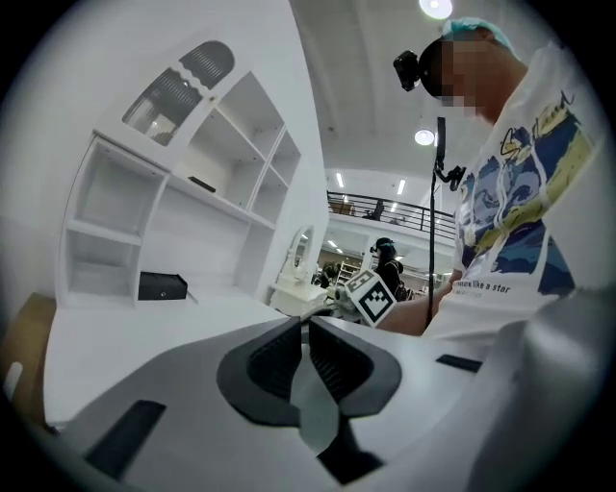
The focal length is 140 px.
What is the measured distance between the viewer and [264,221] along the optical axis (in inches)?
33.32

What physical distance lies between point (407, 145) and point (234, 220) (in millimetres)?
5486

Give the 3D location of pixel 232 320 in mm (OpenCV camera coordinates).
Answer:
(-328, 331, 554)

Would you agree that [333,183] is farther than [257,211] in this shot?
Yes

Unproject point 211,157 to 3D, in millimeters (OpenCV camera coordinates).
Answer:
(-513, -471, 624)

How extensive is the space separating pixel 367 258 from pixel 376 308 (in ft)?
13.922

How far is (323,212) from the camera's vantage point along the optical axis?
249.4 cm

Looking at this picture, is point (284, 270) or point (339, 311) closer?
point (339, 311)

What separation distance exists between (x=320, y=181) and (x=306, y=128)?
2.571ft

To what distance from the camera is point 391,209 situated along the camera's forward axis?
14.999 ft

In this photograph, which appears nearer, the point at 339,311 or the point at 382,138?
the point at 339,311

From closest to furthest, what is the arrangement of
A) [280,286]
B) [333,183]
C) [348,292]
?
[348,292]
[280,286]
[333,183]

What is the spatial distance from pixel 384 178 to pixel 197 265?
19.568 feet

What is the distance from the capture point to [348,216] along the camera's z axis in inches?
176.07

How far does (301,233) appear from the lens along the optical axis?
1.766 m

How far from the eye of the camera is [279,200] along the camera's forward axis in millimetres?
973

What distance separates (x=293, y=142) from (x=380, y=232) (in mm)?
4032

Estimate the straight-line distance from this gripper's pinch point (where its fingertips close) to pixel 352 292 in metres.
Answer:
0.137

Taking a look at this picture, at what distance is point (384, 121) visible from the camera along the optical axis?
124.84 inches

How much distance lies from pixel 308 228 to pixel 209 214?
134.0 centimetres

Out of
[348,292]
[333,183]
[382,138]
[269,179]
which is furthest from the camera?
[333,183]

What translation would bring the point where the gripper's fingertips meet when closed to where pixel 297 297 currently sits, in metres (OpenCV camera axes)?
(-0.101, 0.461, 1.262)

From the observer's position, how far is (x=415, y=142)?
3.316m

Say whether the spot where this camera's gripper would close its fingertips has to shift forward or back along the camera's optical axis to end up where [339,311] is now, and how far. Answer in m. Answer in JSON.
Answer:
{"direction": "forward", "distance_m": 0.134}

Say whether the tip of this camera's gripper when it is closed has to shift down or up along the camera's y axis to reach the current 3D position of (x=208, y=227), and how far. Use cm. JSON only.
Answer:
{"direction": "up", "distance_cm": 15.5}

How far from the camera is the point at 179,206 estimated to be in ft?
1.822

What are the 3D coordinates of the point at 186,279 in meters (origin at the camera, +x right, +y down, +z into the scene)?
(-0.666, 0.189, 0.654)
